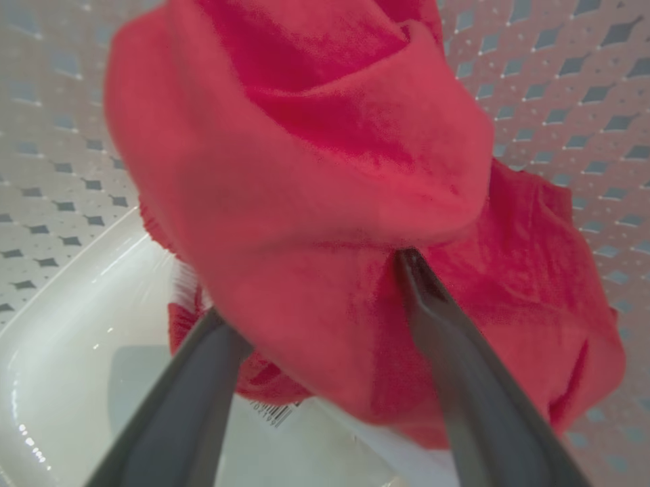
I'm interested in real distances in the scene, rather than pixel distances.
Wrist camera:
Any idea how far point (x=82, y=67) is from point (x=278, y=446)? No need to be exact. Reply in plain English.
Taking depth into account, point (x=82, y=67) and point (x=278, y=446) are 17 centimetres apart.
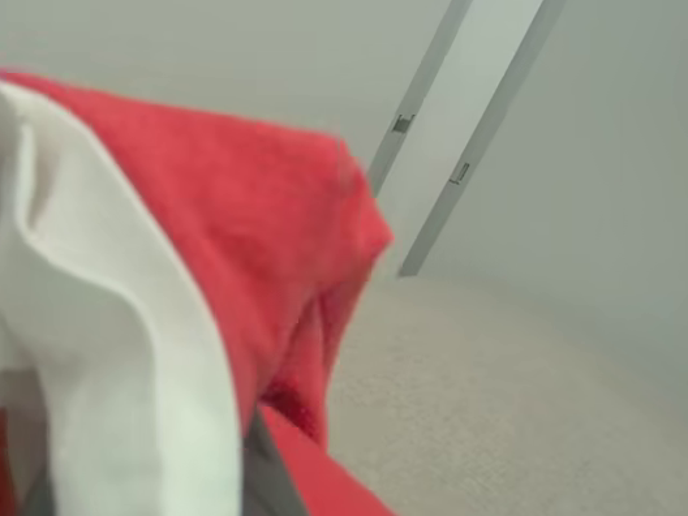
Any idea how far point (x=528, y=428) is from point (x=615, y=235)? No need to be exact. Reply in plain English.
Taking depth into account, point (x=528, y=428) and point (x=615, y=235) are 57 centimetres apart.
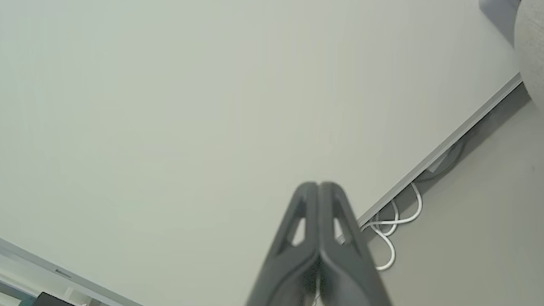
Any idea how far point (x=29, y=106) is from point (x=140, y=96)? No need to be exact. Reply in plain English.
Taking depth into account, point (x=29, y=106) and point (x=140, y=96) are 19 centimetres apart.
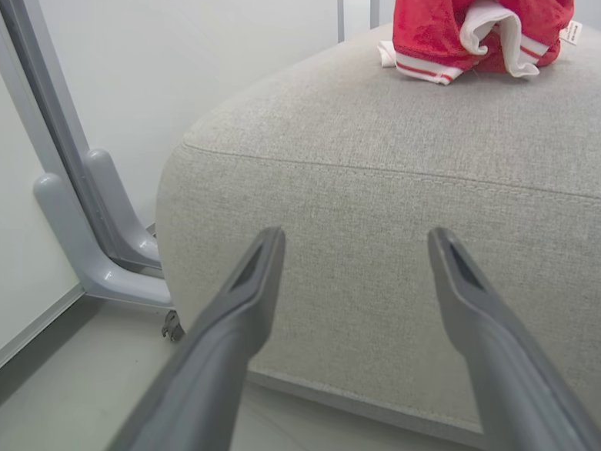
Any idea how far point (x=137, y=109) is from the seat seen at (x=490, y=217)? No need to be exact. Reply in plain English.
Taking depth into account, point (x=137, y=109) and the seat seen at (x=490, y=217) are 59 centimetres apart.
